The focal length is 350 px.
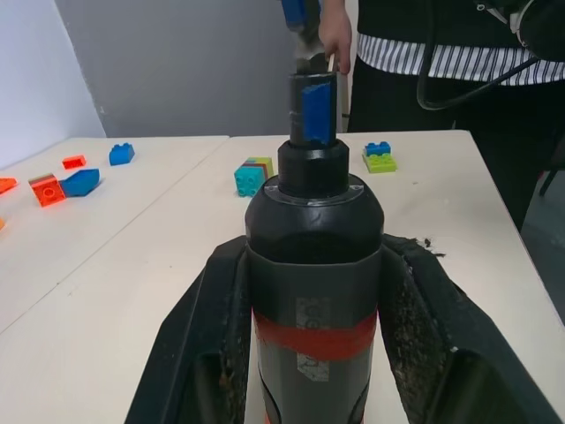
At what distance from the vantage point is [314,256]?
0.242 ft

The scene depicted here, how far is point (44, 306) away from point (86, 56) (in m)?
0.712

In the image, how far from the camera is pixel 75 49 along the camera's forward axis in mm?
773

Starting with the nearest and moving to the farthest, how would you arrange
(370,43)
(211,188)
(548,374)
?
(548,374) < (211,188) < (370,43)

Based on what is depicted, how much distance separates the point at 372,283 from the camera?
0.080m

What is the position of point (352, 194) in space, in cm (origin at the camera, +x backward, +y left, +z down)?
(-7.8, -1.5, -0.5)

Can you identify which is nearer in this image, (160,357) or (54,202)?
(160,357)

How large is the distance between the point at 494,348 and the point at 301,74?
6.3 cm

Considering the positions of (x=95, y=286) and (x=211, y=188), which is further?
(x=211, y=188)

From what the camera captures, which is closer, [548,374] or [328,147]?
[328,147]

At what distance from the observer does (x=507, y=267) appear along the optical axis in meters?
0.270

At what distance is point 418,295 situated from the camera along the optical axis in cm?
6.8

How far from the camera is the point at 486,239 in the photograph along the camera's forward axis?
30.1 cm

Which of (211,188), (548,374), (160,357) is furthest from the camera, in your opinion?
(211,188)

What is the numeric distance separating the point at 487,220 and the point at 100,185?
19.48 inches

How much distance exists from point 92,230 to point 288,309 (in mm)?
382

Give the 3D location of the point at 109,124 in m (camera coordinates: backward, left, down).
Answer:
(-0.859, 0.431, -0.227)

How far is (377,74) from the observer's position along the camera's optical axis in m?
0.647

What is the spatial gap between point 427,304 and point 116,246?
0.354 metres

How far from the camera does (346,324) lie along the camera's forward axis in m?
0.080

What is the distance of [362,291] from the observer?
0.079 m

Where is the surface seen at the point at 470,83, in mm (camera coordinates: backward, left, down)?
(-570, -309, -218)
